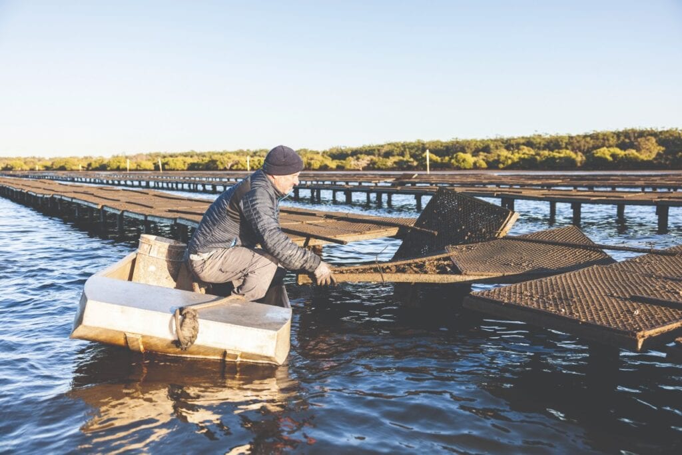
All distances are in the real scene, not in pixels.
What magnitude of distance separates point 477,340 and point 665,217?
11903mm

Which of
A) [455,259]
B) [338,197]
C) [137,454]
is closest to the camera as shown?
[137,454]

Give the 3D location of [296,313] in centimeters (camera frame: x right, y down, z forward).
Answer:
(-55, 107, 689)

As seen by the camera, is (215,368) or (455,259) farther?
(455,259)

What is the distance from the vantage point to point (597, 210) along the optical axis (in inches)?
895

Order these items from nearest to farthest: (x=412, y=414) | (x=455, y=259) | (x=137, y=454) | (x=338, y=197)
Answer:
(x=137, y=454)
(x=412, y=414)
(x=455, y=259)
(x=338, y=197)

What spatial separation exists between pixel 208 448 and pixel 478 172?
1640 inches

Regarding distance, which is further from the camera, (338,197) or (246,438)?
(338,197)

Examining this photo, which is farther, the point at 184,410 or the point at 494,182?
the point at 494,182

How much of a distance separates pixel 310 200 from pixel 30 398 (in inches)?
1070

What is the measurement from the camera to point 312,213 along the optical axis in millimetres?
12375

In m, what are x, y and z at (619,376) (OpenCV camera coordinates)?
(2.41, 1.29, 4.81)

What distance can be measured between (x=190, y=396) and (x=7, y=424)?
125 centimetres

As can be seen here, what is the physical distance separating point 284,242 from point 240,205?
1.73ft

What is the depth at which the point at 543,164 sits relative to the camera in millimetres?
45094

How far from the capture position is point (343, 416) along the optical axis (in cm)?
403

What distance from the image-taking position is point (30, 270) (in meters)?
10.2

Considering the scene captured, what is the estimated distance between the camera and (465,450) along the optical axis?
3561mm

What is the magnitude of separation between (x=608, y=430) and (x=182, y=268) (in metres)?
4.33

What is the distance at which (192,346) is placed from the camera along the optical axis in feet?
14.4

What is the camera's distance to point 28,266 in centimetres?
1057

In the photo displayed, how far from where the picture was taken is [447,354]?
5.34m

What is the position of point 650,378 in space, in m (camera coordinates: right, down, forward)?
(2.67, 1.30, 4.79)
